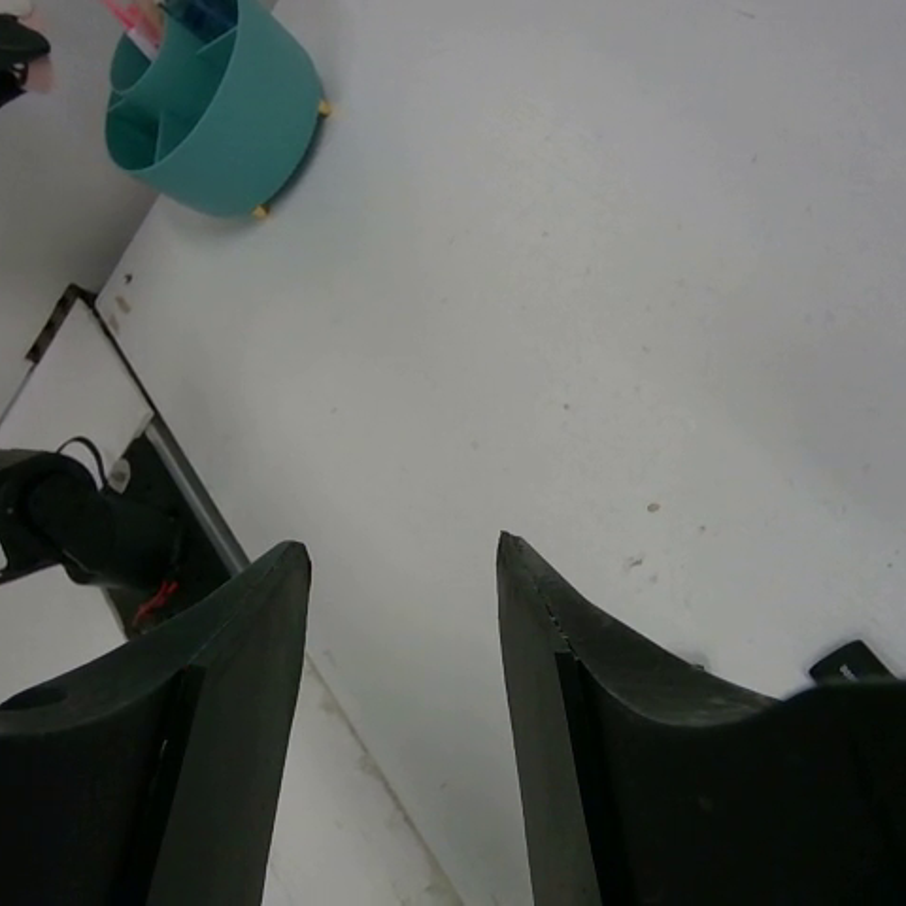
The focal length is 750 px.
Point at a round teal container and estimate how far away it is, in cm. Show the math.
Position in the image: (212, 121)
Endpoints: (117, 47), (306, 149)
Span in pixels = √((306 - 117)² + (149 - 47)²) = 215 px
Actual span ≈ 14.6 cm
Depth = focal length · actual span / span in pixels = 750 · 14.6 / 215 = 50.9 cm
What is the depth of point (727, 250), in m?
0.356
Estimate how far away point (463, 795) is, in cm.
37.7
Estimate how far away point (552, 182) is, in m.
0.423
